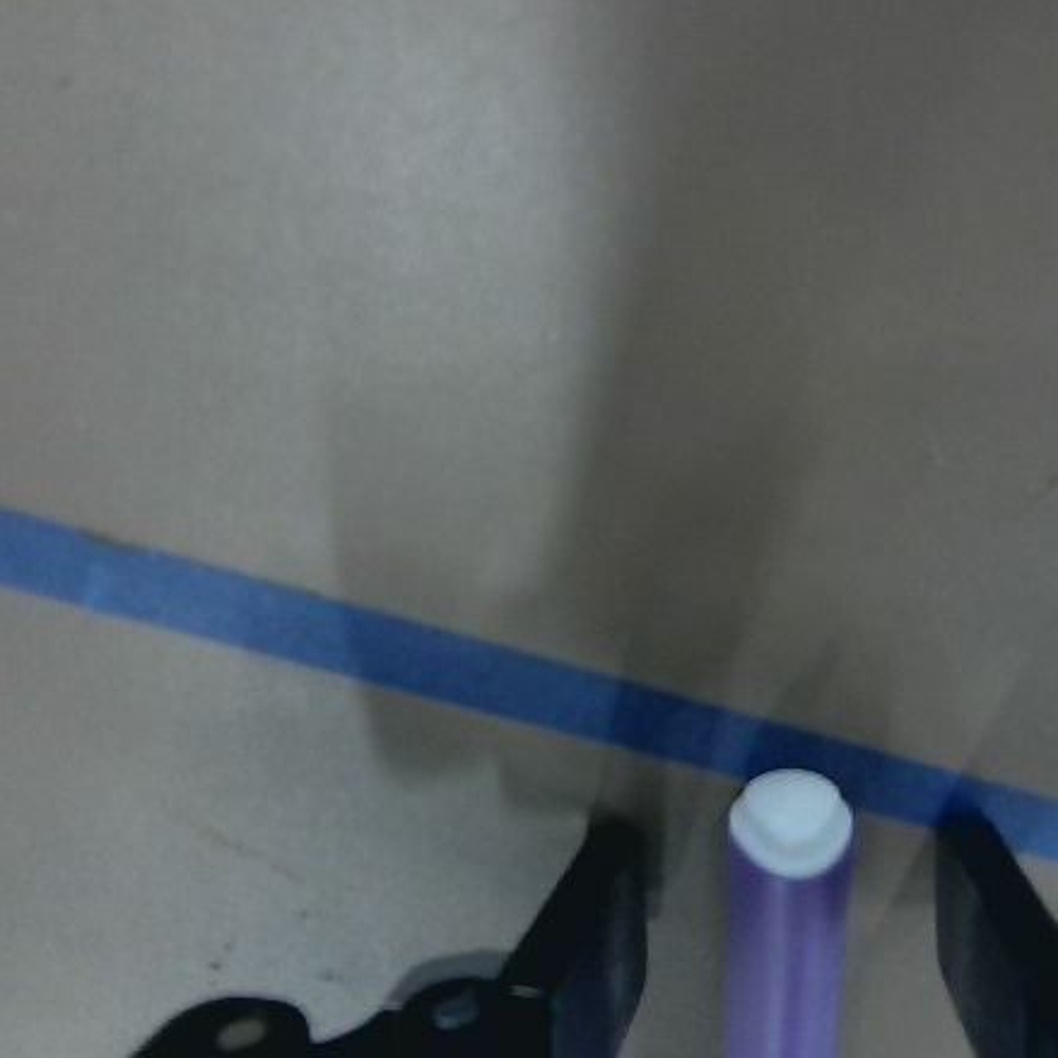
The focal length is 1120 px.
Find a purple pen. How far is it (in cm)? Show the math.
Position in the image: (791, 818)
Endpoints: (732, 912), (845, 914)
Size in pixels = sqrt((845 - 732)^2 + (914 - 912)^2) = 113 px
True size: about 1.4 cm
Distance from the camera = focal length * true size / size in pixels = 1120 * 1.4 / 113 = 13.9 cm
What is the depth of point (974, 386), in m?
0.124
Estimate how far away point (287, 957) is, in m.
0.152
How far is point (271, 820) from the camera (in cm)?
14.2
